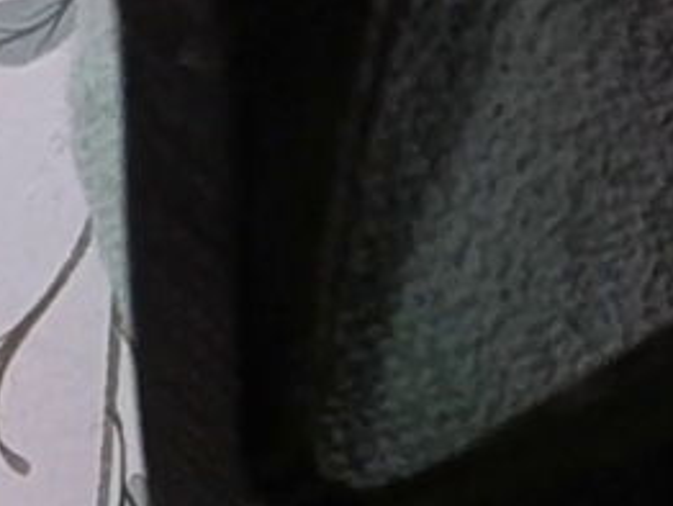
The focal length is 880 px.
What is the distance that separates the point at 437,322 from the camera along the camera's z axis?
0.062 metres

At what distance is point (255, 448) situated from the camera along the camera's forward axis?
57 mm

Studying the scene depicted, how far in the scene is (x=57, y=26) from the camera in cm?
10.0

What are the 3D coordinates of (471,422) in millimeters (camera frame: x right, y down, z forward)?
(10, 12, 63)

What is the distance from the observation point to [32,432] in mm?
99

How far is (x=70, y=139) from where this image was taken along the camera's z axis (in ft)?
0.330

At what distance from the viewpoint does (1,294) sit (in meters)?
0.099

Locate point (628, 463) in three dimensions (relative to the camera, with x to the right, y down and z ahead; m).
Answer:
(0.013, 0.010, 0.037)

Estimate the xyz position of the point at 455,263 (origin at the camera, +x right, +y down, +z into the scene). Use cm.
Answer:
(0.9, 0.1, 6.2)

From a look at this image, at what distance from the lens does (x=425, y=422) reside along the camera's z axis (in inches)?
2.44

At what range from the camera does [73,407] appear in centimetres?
10.0

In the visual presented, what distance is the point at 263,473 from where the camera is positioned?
2.29 inches
